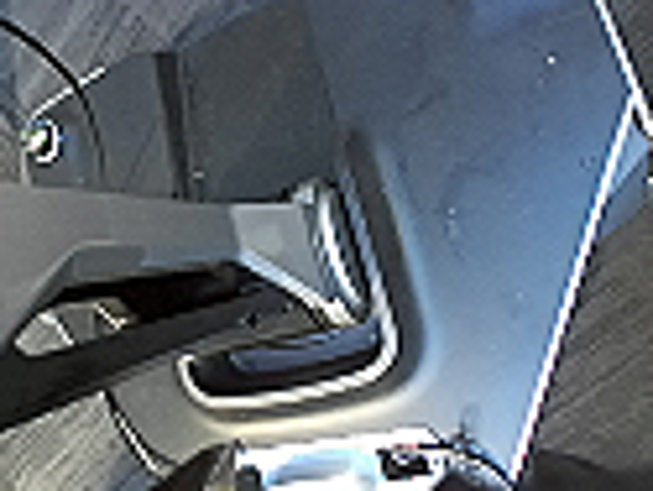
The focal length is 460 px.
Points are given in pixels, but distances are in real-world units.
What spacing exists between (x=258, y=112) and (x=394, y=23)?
167 millimetres

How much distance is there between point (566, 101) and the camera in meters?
0.376

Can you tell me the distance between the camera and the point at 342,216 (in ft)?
1.336

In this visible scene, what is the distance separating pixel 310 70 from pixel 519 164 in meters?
0.229

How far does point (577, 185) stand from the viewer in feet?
1.205

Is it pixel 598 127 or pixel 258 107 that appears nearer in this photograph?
pixel 598 127

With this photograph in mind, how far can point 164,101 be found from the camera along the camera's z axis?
526 millimetres

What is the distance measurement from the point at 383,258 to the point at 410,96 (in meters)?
0.150

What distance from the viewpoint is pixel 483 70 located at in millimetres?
400

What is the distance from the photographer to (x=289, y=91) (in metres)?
0.487

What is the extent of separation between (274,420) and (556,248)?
0.953ft

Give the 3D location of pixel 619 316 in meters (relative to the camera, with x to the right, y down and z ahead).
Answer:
(0.399, 0.096, 0.637)

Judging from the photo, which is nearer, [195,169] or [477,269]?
[477,269]

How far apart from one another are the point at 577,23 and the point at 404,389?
0.333 meters

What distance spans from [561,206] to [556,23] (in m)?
0.153

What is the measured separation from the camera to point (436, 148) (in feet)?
1.340

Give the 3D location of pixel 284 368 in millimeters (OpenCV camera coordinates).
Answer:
(-40, 118, 434)

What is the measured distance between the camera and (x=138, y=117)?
53.1 centimetres

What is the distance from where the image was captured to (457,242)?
391 millimetres

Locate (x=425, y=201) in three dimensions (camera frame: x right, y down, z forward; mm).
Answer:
(87, -39, 406)

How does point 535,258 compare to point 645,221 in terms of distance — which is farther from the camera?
point 645,221
